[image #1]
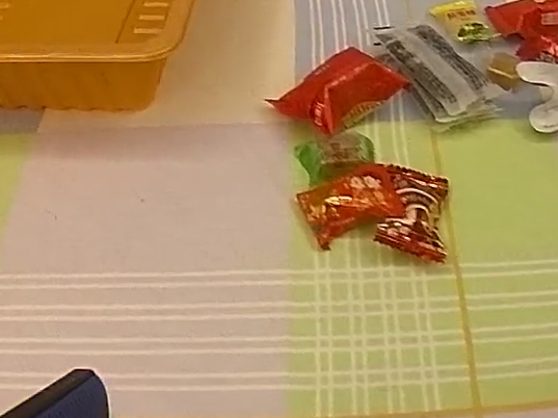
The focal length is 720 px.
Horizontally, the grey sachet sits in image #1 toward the right.
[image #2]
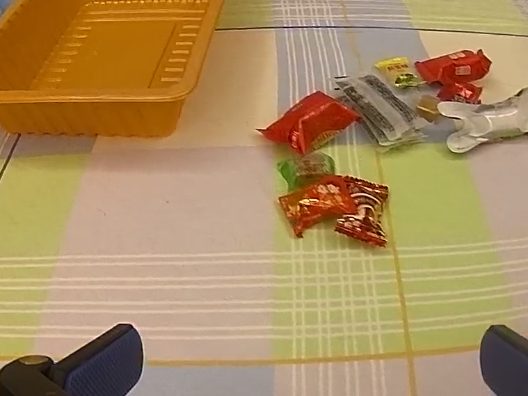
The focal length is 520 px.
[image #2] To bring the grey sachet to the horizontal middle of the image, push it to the left.
